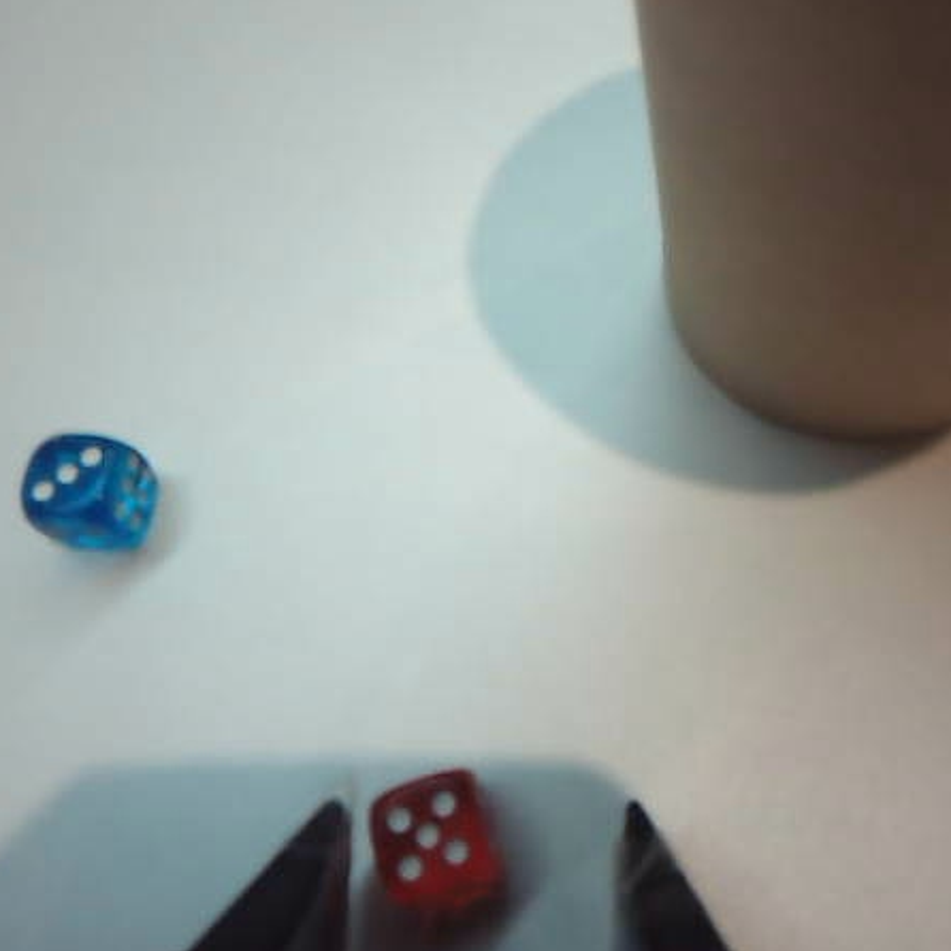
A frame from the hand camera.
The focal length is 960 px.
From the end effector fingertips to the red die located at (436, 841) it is 0.9 centimetres.
